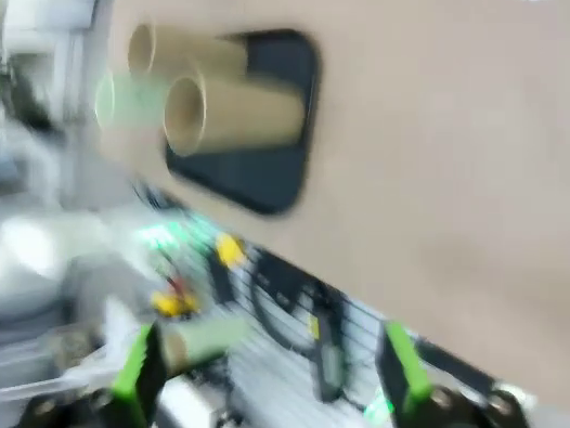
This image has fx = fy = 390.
Which of pixel <170, 381> or pixel <522, 119> is the shorter distance from the camera? Tell me briefly. Pixel <522, 119> is closest.
Is pixel <172, 205> in front of pixel <392, 368>, as seen from the camera? no
depth from camera for pixel <309, 195>
Tell me briefly. It's roughly 490 mm from the lens.
Tell me how far into the scene pixel <354, 216> sits, measured from the camera. Tell me briefly. Close to 446 mm.
Work out how far pixel <89, 14> is from the camera's viewpoint. Tell me briefly. 3333 mm from the camera.
